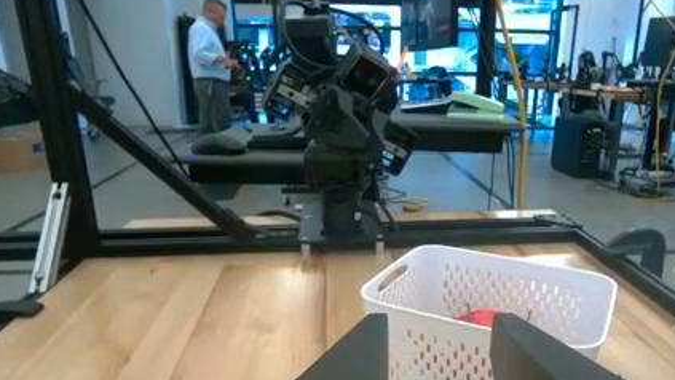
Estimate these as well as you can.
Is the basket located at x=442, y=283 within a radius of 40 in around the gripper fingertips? yep
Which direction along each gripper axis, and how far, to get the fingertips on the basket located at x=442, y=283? right by 1.4 in, down by 6.9 in and forward by 15.5 in
